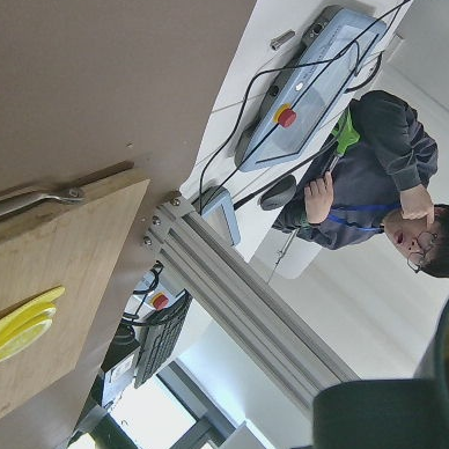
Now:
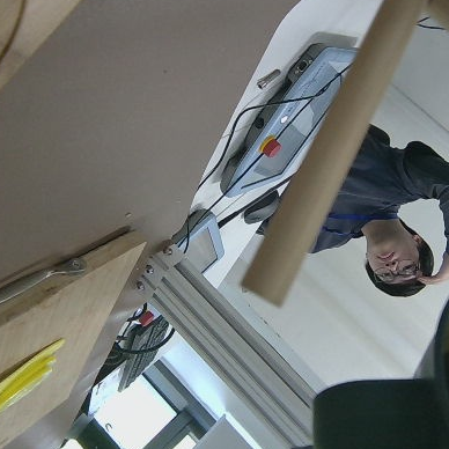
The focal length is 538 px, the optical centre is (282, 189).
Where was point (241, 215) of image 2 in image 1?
[257, 199]
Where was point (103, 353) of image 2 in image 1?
[112, 324]
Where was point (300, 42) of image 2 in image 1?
[315, 1]
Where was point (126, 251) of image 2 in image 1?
[128, 186]
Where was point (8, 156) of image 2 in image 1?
out of view
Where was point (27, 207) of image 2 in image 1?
[12, 103]
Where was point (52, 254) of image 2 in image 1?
[45, 177]
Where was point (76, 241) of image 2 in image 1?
[73, 165]
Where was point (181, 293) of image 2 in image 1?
[189, 245]
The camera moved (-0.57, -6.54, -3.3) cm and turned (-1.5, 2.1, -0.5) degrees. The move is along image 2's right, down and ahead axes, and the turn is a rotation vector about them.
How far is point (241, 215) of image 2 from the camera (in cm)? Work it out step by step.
Match in image 1: (257, 199)
Lens distortion: small
Without the rotation = (257, 199) rotated by (1.5, -2.1, 0.5) degrees = (237, 185)
Shift in y = 185 - 215 = -30 px
Pixels from centre = 185 - 189 = -4 px
Depth = (focal length × move down - pixels from centre × move ahead) / shift = (538 × (-6.54) - (-4) × (-3.3)) / (-30) = (-3518.52 - 13.2) / (-30) = -3531.72 / (-30) = 117.7 cm
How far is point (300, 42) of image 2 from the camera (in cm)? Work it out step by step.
Match in image 1: (315, 1)
Lens distortion: small
Without the rotation = (315, 1) rotated by (1.5, -2.1, 0.5) degrees = (297, -14)
Shift in y = -14 - 42 = -56 px
Pixels from centre = -14 - 189 = -203 px
Depth = (focal length × move down - pixels from centre × move ahead) / shift = (538 × (-6.54) - (-203) × (-3.3)) / (-56) = (-3518.52 - 669.9) / (-56) = -4188.42 / (-56) = 74.8 cm
